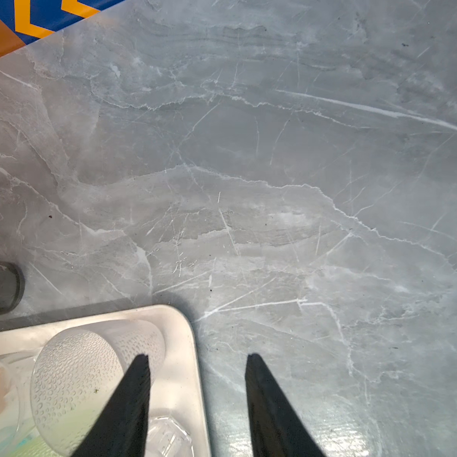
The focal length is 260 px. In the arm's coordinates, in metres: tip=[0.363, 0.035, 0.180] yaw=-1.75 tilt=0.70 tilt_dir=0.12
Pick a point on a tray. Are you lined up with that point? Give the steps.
Tray: at (176, 394)
Spot straight below the gripper: (241, 309)
Gap right in the image ≈ -0.066 m
Gap up in the image ≈ -0.076 m
Image right, in the arm's axes = (cos(yaw), sin(yaw)) = (cos(-1.75), sin(-1.75)) = (-0.178, -0.984)
Image up, in the arm's axes = (-sin(yaw), cos(yaw)) = (0.984, -0.178)
Move = gap right × image right + gap up × image up = -0.066 × (-0.178, -0.984) + (-0.076) × (0.984, -0.178) = (-0.063, 0.078) m
Goal = tip + move = (0.363, 0.035) + (-0.063, 0.078) = (0.300, 0.113) m
Distance to move = √((-0.063)² + 0.078²) = 0.100 m
Lined up (within 0.02 m)? 0.100 ≥ 0.02, so no
